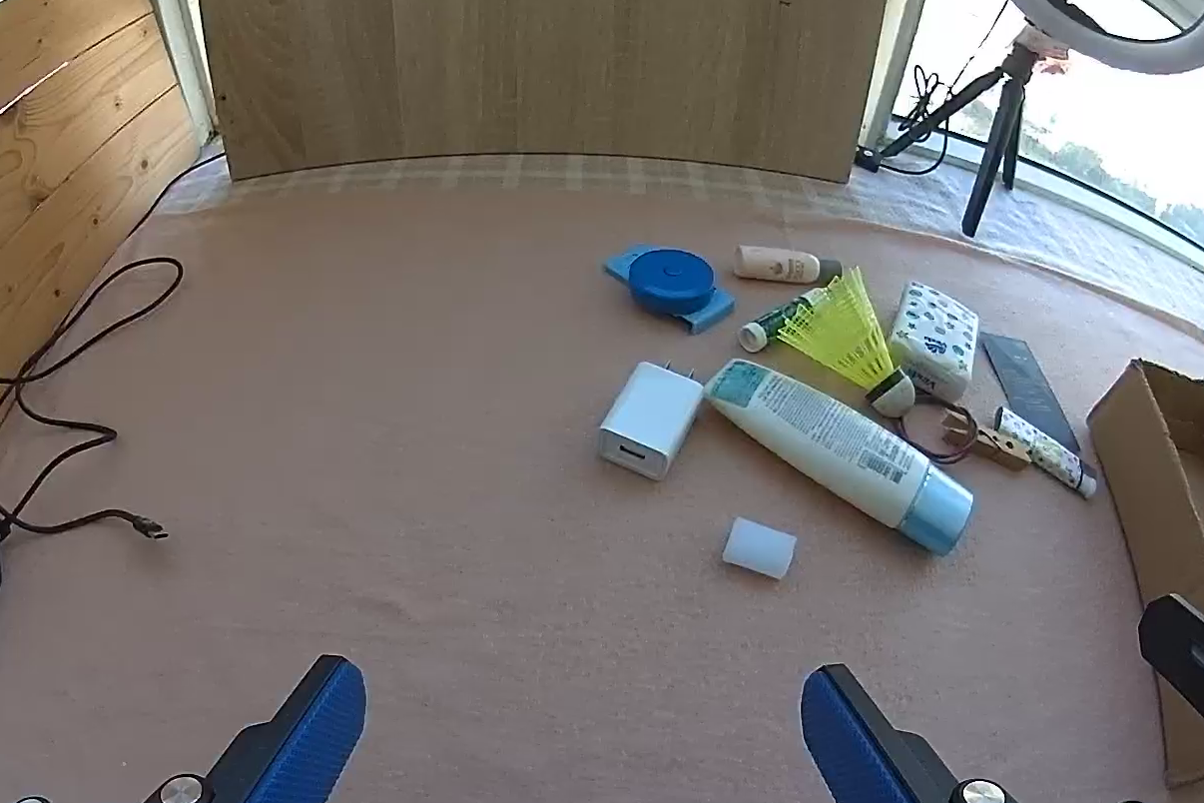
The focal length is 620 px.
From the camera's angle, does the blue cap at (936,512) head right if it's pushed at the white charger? no
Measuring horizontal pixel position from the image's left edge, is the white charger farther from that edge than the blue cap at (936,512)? no
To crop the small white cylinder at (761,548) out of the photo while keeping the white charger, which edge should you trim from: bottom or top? bottom
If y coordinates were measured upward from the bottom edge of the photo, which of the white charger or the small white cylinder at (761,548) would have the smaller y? the small white cylinder
